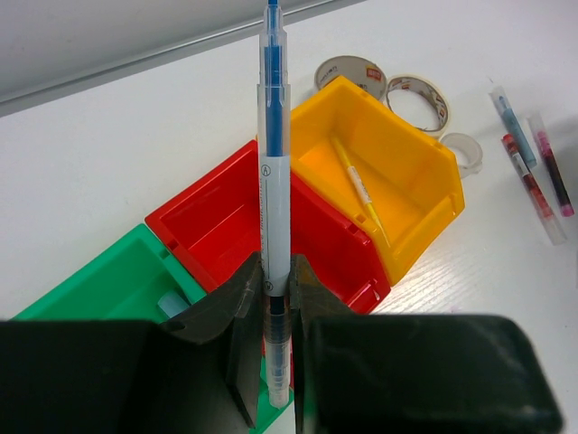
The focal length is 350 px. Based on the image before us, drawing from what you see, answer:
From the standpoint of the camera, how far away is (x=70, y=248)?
349 millimetres

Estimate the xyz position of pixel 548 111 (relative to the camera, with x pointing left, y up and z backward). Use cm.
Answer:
(-33.1, 14.1, -44.8)

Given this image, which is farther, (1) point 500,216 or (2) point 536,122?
(2) point 536,122

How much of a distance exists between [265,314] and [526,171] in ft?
1.325

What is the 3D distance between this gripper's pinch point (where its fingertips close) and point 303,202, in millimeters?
160

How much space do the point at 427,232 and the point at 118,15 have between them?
464mm

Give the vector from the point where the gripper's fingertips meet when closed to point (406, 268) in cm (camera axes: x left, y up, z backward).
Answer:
(-10.7, -2.5, -16.0)

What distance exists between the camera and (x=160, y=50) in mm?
490

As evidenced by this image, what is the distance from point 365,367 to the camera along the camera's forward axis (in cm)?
3.2

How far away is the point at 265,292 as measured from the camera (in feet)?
0.407

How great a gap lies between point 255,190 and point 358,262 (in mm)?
133

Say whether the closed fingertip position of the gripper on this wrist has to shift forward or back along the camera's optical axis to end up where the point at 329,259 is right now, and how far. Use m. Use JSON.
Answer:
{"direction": "forward", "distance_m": 0.189}

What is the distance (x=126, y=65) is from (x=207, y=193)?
0.950ft

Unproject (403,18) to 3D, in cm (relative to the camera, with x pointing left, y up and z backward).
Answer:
(-16.5, 29.9, -51.6)

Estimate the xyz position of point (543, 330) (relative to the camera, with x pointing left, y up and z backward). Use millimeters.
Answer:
(-239, -104, -332)

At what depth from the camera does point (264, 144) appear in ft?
0.355

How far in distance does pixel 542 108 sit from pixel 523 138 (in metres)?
0.070

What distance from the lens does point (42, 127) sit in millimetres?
410

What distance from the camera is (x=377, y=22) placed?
1.671 ft

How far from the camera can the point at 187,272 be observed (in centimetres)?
26.5

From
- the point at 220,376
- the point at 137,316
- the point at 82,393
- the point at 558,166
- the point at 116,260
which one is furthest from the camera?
the point at 558,166

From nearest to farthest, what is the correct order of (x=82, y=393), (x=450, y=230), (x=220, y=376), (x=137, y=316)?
(x=82, y=393) < (x=220, y=376) < (x=137, y=316) < (x=450, y=230)

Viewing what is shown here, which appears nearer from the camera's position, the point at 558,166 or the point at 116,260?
the point at 116,260

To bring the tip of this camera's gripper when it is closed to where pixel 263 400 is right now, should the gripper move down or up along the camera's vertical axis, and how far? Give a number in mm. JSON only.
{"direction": "down", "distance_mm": 119}

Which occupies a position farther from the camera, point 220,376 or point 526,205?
point 526,205

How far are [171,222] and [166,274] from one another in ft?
0.219

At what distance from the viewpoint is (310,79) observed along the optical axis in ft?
1.497
